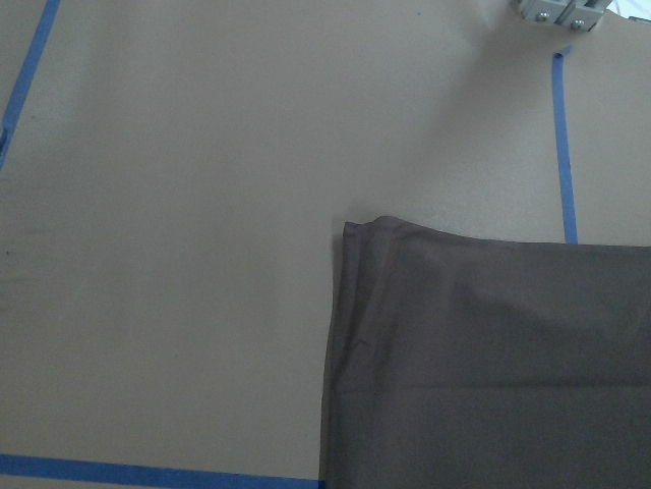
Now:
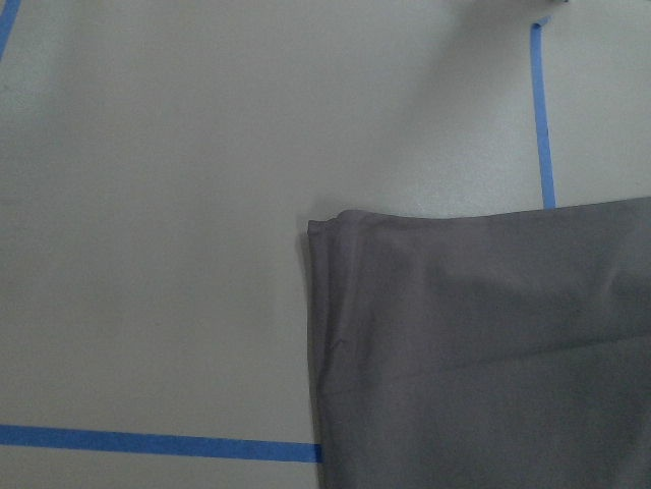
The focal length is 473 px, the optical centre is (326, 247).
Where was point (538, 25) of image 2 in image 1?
[560, 55]
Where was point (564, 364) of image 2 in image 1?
[585, 402]
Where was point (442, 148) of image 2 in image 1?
[463, 179]
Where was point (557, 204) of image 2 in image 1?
[580, 238]
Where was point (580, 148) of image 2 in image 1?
[602, 180]
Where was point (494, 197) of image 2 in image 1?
[515, 229]
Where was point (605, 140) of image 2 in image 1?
[628, 171]
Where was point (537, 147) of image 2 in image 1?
[559, 178]
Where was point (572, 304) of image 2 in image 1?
[594, 340]
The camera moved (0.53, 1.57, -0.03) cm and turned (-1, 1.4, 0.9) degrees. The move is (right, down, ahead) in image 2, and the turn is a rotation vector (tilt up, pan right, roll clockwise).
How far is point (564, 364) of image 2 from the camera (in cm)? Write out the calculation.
Same point in image 1: (585, 402)
Lens distortion: small
Without the rotation = (585, 402) rotated by (1, -1.4, -0.9) degrees = (571, 387)
Disparity in y = 387 - 364 = 23 px
Pixels from centre = 387 - 247 = 140 px
Depth = (focal length * move down - pixels from centre * move ahead) / disparity = (473 * 1.57 - 140 * (-0.03)) / 23 = (742.61 - (-4.2)) / 23 = 746.81 / 23 = 32.5 cm
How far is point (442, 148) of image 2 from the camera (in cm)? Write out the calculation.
Same point in image 1: (463, 179)
Lens distortion: small
Without the rotation = (463, 179) rotated by (1, -1.4, -0.9) degrees = (450, 169)
Disparity in y = 169 - 148 = 21 px
Pixels from centre = 169 - 247 = -78 px
Depth = (focal length * move down - pixels from centre * move ahead) / disparity = (473 * 1.57 - (-78) * (-0.03)) / 21 = (742.61 - 2.34) / 21 = 740.27 / 21 = 35.3 cm
